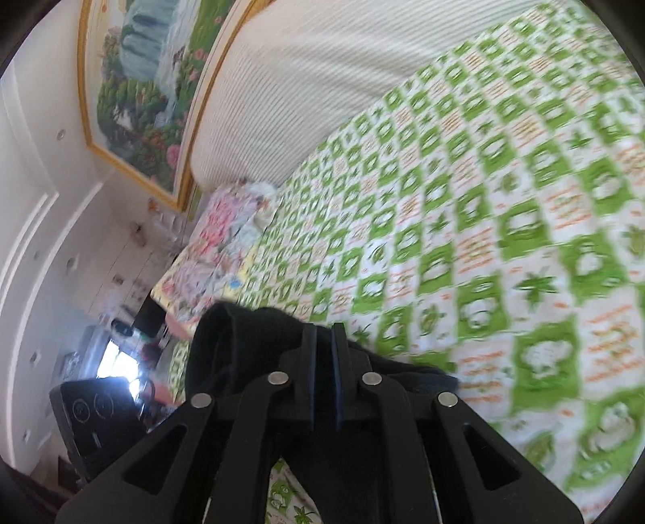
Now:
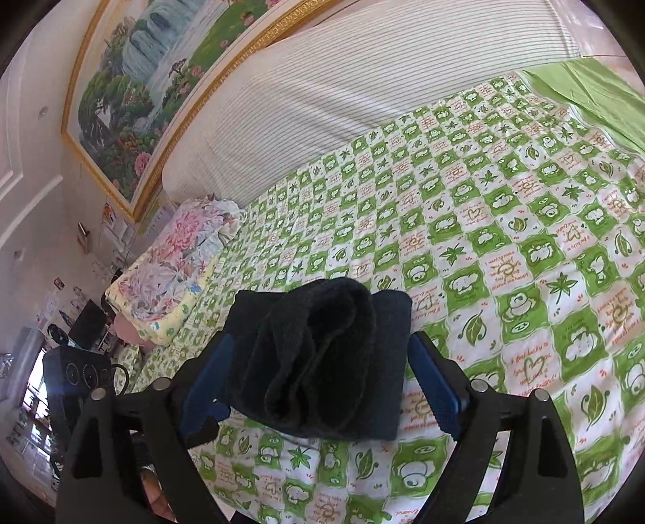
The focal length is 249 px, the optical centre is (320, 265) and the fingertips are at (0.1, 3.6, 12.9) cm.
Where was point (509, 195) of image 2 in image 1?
[616, 177]
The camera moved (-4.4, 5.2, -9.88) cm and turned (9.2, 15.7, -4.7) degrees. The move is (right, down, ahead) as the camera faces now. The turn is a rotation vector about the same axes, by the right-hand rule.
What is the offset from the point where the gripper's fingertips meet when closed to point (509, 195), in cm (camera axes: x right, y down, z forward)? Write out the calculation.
Same point in image 1: (616, 177)
Lens distortion: large, but it has little effect on this depth
Without the rotation = (616, 177) rotated by (-9.2, -15.7, 4.7) degrees = (487, 250)
Parallax in y = 250 - 195 = 55 px
Pixels from centre = 250 - 265 = -15 px
Depth = (focal length * move down - pixels from centre * move ahead) / parallax = (249 * 5.2 - (-15) * (-9.88)) / 55 = (1294.8 - 148.2) / 55 = 1146.6 / 55 = 20.8 cm
Right of the camera: about 21.1 cm
Down from the camera: about -7.8 cm
Offset = (right, down, depth) - fingertips = (21.1, -7.8, 20.8) - (0.1, 3.6, 12.9) = (21.0, -11.4, 7.9) cm
If I closed now, would that point be between the fingertips? no
